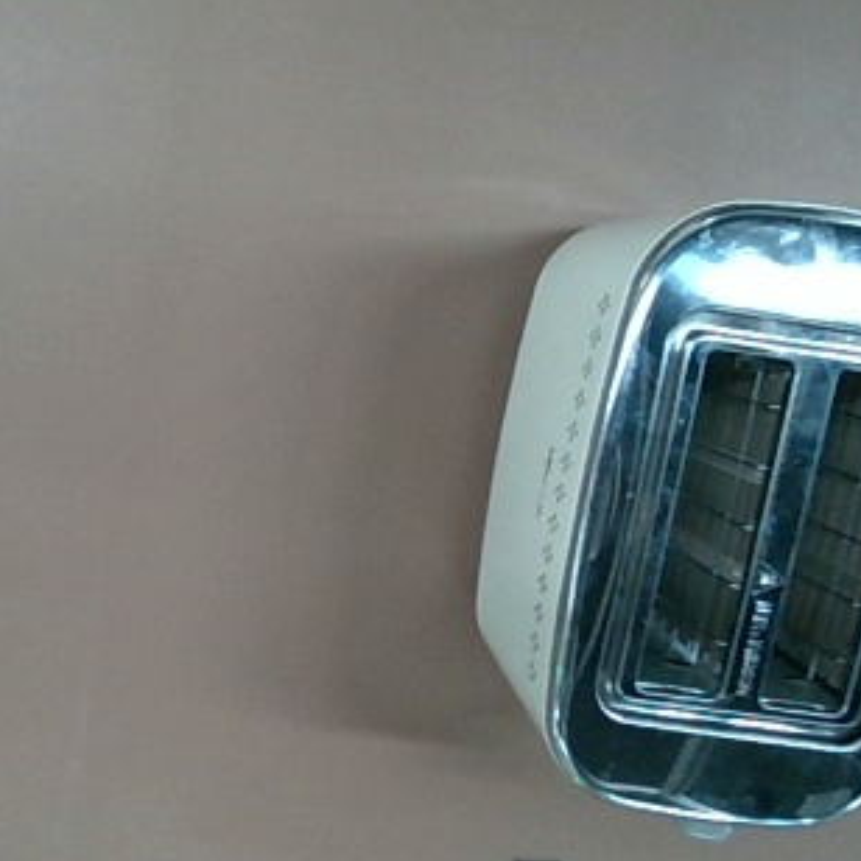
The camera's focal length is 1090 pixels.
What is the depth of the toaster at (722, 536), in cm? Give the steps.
Physical size ≈ 24.7 cm
Opposite edges: (661, 813), (796, 204)
Size in the image = √((796 − 661)² + (813 − 204)²) = 624 px
Depth = focal length × physical size ÷ size in the image = 1090 × 24.7 ÷ 624 = 43.1 cm
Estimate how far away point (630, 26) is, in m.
0.56
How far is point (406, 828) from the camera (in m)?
0.64
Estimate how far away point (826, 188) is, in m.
0.57
